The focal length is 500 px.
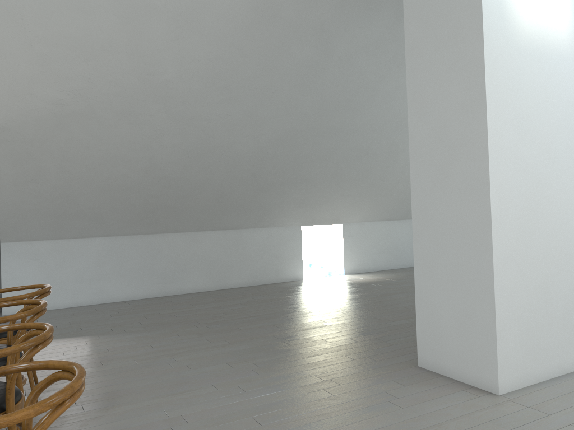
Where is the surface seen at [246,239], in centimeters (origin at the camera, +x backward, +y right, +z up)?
(-785, -64, -63)

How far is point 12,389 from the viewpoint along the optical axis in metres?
1.95

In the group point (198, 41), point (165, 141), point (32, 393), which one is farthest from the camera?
point (165, 141)

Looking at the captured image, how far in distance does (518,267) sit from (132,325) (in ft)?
13.0

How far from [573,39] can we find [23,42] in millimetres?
4362

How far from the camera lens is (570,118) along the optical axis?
3.54 metres

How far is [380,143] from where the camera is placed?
7.15 meters

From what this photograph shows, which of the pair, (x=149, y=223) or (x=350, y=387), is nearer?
(x=350, y=387)

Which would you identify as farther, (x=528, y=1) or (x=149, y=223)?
(x=149, y=223)

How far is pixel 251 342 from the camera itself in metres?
4.53

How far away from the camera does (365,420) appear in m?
2.79

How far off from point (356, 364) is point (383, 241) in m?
5.58

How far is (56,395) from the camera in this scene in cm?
136

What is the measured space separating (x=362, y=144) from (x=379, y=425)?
4.79 metres

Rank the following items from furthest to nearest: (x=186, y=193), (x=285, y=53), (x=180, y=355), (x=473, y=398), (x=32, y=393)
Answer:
(x=186, y=193) > (x=285, y=53) > (x=180, y=355) > (x=473, y=398) > (x=32, y=393)

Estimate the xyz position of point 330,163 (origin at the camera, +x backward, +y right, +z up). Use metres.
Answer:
(-7.16, 0.63, 0.52)

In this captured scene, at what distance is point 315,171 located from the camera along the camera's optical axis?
7.19 m

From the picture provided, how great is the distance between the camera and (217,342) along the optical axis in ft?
15.0

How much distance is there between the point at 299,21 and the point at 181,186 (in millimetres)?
2654

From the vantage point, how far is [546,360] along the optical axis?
3.32 meters

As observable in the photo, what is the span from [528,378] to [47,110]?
4.71 metres

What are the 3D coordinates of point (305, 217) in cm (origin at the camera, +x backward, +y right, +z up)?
(-818, 31, -29)
